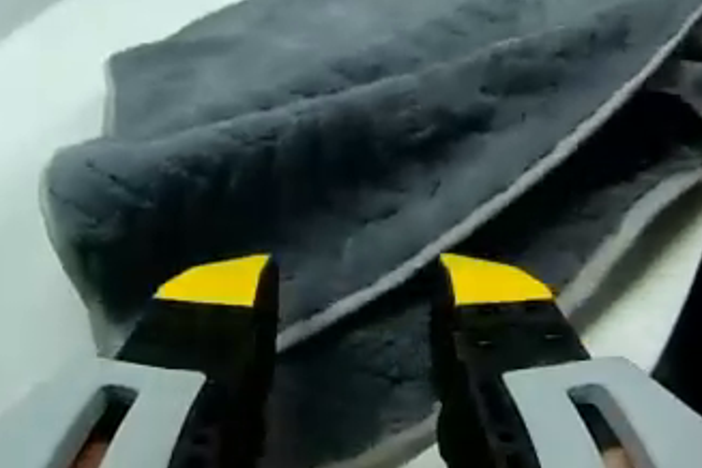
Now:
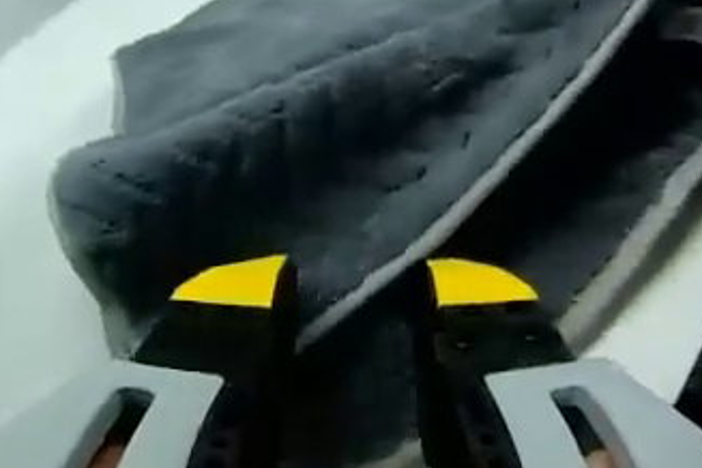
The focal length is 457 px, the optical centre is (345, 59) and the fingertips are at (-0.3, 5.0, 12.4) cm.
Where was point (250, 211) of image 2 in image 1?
[238, 225]
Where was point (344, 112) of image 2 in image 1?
[330, 144]
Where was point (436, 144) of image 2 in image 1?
[412, 187]
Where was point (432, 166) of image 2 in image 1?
[405, 206]
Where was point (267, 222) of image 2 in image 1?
[254, 238]
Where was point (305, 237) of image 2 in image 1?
[285, 253]
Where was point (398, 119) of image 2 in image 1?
[379, 158]
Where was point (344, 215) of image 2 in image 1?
[324, 236]
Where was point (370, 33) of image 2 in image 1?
[362, 59]
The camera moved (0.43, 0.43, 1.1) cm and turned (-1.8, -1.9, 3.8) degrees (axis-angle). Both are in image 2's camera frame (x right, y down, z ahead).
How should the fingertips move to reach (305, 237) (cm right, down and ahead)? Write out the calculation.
Same point in image 1: (285, 253)
Lens distortion: too large to triangulate
Depth ≈ 13.5 cm
Right of the camera ≈ -1.2 cm
Down from the camera ≈ 5.6 cm
From the fingertips = (right, down, depth) - fingertips = (-1.2, 5.6, 13.5) - (-0.3, 5.0, 12.4) = (-0.9, 0.6, 1.1) cm
Between the fingers? maybe
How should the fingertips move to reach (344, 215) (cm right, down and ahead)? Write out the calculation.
Same point in image 1: (324, 236)
Lens distortion: small
With the camera's turn undone = (324, 236) rotated by (1.8, 1.9, -3.8) degrees = (350, 220)
Disparity in x = 350 - 344 = 6 px, too small to triangulate
Depth ≈ 13.7 cm
Right of the camera ≈ 0.0 cm
Down from the camera ≈ 4.9 cm
From the fingertips = (right, down, depth) - fingertips = (0.0, 4.9, 13.7) - (-0.3, 5.0, 12.4) = (0.3, -0.1, 1.3) cm
Between the fingers? maybe
